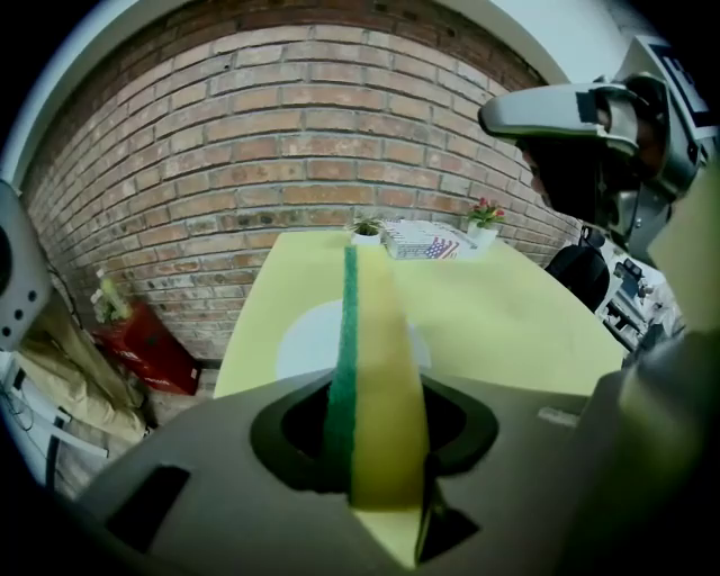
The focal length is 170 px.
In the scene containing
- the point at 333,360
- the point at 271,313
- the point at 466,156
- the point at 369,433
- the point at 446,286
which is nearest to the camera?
the point at 369,433

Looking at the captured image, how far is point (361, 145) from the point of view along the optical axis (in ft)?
1.123

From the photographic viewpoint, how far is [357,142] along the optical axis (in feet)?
1.101

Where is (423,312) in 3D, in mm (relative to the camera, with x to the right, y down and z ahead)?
(86, 39, 239)

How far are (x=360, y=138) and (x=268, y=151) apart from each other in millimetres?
220

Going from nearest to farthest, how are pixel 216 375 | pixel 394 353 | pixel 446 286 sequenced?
pixel 394 353 < pixel 446 286 < pixel 216 375

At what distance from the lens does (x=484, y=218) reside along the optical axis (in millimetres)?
406

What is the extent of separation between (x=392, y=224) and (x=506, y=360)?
38.1cm

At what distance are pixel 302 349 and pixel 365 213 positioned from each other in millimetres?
400

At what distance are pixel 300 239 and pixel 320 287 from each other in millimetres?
202

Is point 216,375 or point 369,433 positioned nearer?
point 369,433

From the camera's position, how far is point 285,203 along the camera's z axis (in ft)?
1.275

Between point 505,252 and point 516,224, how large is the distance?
0.905 ft

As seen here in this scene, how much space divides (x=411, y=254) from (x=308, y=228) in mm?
286

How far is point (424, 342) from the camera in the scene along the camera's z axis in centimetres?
19.7

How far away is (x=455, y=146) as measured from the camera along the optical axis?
371 millimetres

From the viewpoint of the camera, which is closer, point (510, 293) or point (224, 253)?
point (510, 293)

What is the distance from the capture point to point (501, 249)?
500mm

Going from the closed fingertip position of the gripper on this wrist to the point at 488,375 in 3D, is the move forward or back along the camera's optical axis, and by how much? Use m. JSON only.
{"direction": "forward", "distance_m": 0.051}

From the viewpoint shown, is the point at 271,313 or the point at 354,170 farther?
the point at 354,170

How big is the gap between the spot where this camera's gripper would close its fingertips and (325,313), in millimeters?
114

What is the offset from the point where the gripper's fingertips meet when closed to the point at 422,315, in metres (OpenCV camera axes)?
(0.074, -0.011, 0.123)

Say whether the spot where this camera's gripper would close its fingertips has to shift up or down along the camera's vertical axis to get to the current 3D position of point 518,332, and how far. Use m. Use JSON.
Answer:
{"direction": "down", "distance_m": 0.021}

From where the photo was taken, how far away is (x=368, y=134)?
327mm

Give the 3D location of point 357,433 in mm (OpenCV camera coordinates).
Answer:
(-4, 71, 67)

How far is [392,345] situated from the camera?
0.323 feet

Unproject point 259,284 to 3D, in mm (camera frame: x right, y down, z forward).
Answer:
(-174, -3, 255)
